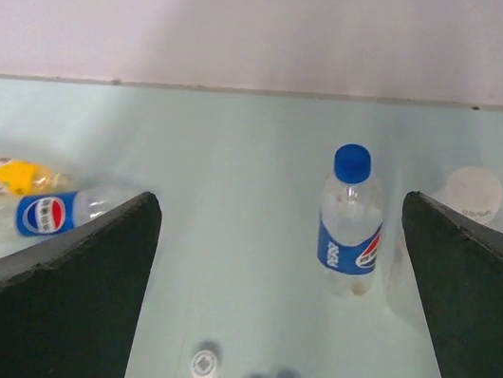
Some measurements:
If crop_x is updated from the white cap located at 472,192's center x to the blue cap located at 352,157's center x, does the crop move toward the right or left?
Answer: left
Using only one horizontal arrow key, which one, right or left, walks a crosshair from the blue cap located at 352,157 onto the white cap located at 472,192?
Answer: right
